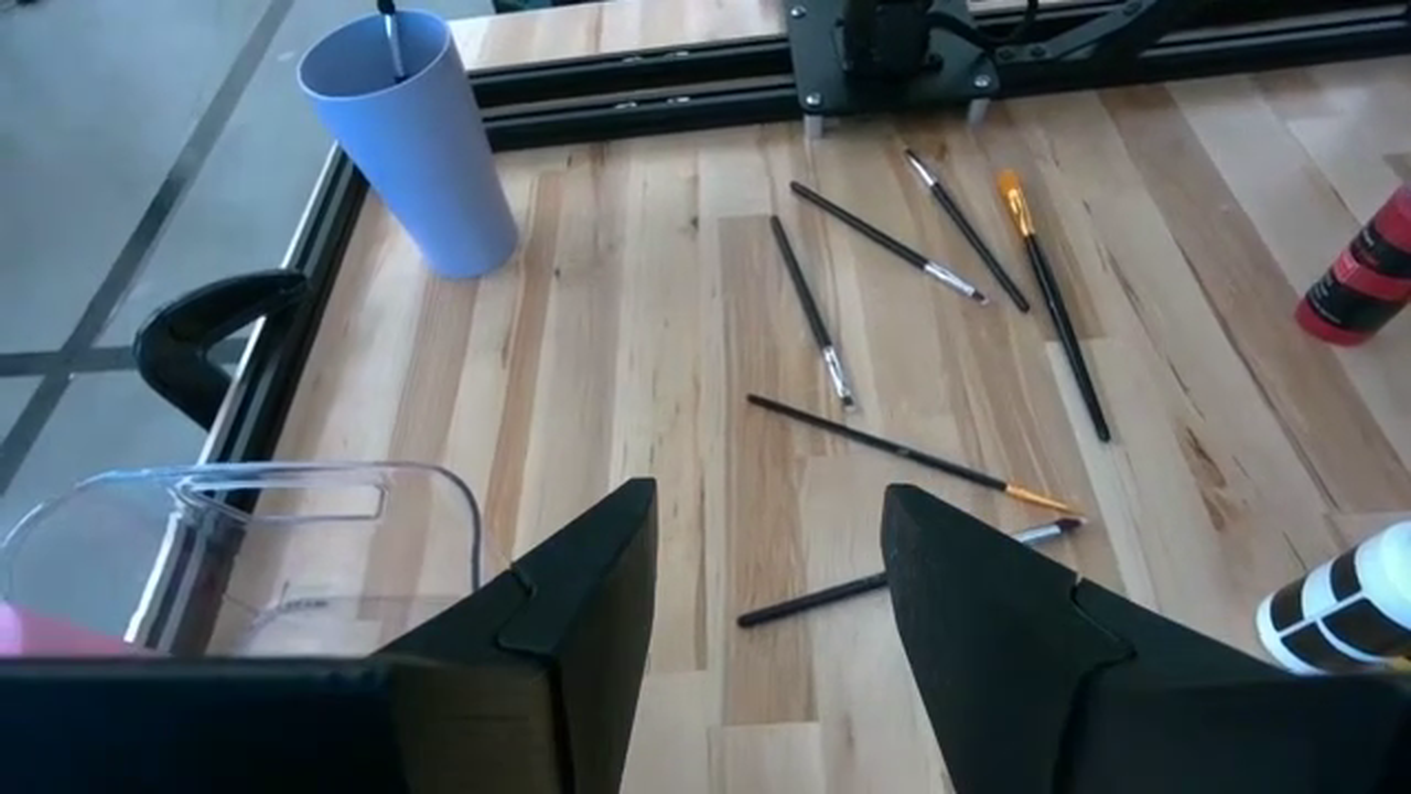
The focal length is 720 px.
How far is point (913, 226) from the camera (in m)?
0.419
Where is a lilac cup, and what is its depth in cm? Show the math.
Pixel: (413, 135)
Endpoints: (368, 181), (476, 108)
Apparent span = √((476 − 368)² + (181 − 108)²) = 130 px
True span ≈ 6.8 cm
Distance = focal length × true span ÷ apparent span = 720 × 6.8 ÷ 130 = 37.7 cm
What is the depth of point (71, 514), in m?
0.256
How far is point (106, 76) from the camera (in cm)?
242.1
